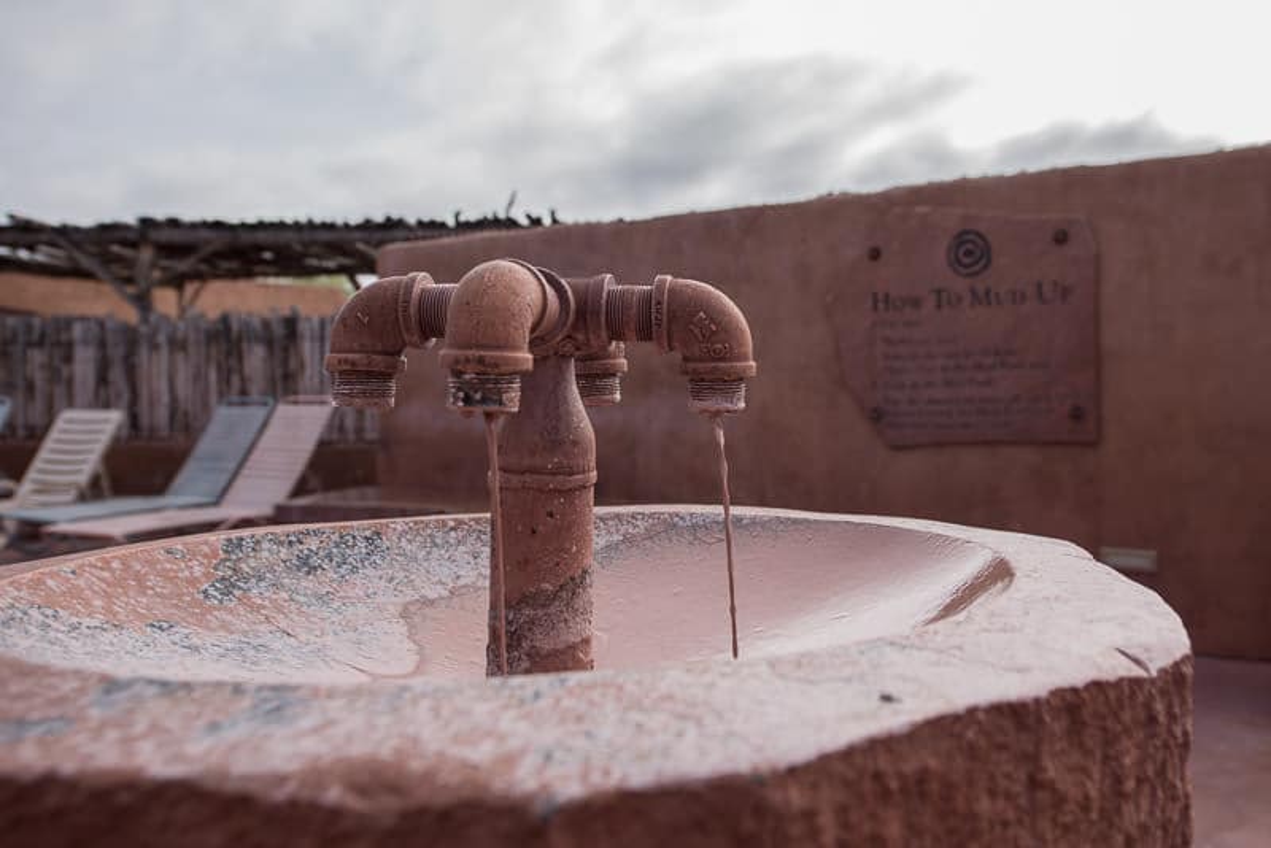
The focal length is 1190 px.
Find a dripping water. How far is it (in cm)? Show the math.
Location: (498, 534)
Opposite edges: (491, 413), (501, 674)
Apparent size = √((501 − 491)² + (674 − 413)²) = 261 px
Actual size ≈ 15.4 cm
Distance from the camera = focal length × actual size ÷ apparent size = 1190 × 15.4 ÷ 261 = 70.2 cm
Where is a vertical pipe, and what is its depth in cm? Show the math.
Location: (547, 524)
Opposite edges: (544, 670), (550, 356)
Apparent size = √((550 − 544)² + (670 − 356)²) = 314 px
Actual size ≈ 19.9 cm
Distance from the camera = focal length × actual size ÷ apparent size = 1190 × 19.9 ÷ 314 = 75.4 cm
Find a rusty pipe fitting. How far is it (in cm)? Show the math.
Location: (501, 331)
Opposite edges: (459, 408), (534, 267)
Apparent size = √((534 − 459)² + (408 − 267)²) = 160 px
Actual size ≈ 8.6 cm
Distance from the camera = focal length × actual size ÷ apparent size = 1190 × 8.6 ÷ 160 = 64.0 cm
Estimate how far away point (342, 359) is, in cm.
72.2
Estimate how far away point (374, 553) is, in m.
0.920
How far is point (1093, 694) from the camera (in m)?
0.523
